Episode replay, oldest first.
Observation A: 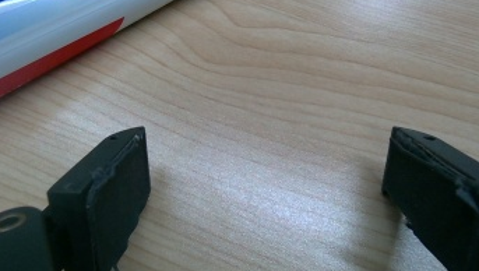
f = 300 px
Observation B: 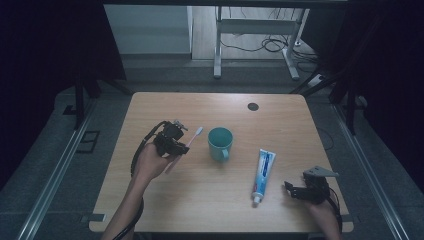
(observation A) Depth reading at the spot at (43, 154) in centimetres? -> 11.1
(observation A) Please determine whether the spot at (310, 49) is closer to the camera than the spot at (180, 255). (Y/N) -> N
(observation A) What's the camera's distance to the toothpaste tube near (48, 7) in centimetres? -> 11.0
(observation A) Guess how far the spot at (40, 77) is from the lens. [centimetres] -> 12.7
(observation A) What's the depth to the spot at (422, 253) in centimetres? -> 9.5
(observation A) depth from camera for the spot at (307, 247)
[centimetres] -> 9.6
